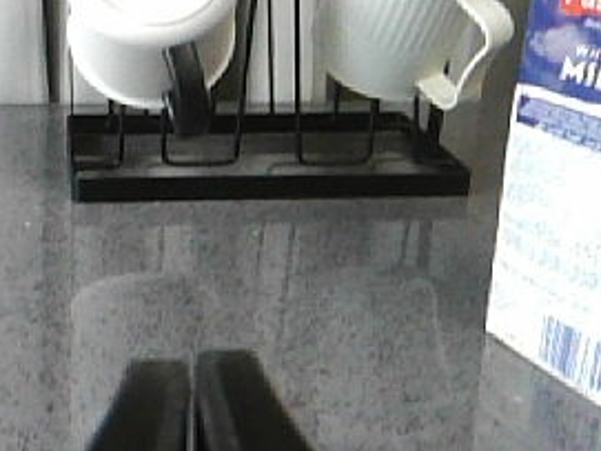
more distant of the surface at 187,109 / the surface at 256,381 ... The surface at 187,109
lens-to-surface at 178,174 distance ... 23.7 inches
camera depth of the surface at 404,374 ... 16.9 inches
